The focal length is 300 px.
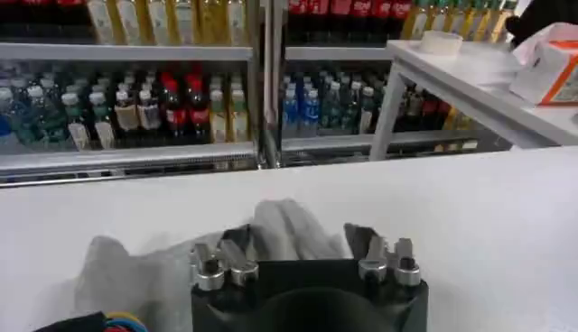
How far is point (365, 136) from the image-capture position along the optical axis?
45.93 inches

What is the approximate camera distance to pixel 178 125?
100.0cm

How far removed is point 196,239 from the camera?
0.695 ft

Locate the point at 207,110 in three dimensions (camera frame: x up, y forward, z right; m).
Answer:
(0.204, 1.001, -0.287)

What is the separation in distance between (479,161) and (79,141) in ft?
3.603

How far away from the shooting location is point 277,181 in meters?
0.273

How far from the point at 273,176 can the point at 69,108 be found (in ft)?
3.058

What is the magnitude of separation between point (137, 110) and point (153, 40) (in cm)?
23.2

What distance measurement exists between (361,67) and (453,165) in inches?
38.77

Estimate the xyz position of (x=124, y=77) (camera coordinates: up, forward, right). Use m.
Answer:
(0.316, 0.993, -0.565)

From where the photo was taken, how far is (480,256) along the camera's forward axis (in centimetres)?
22.4

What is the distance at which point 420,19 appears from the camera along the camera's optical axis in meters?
1.010

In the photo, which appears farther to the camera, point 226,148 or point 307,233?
point 226,148

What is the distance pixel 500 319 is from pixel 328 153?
975 mm

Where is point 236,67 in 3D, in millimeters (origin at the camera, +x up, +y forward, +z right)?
(386, 1106, -210)

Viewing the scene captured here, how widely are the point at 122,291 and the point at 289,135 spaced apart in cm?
94.2

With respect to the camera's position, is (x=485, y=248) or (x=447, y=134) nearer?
(x=485, y=248)

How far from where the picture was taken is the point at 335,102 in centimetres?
111.3

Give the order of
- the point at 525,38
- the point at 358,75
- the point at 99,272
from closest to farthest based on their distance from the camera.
the point at 99,272, the point at 525,38, the point at 358,75

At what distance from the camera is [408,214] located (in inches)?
10.02

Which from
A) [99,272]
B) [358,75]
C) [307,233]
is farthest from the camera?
[358,75]

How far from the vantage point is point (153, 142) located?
1.014m

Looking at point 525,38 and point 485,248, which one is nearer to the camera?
point 485,248
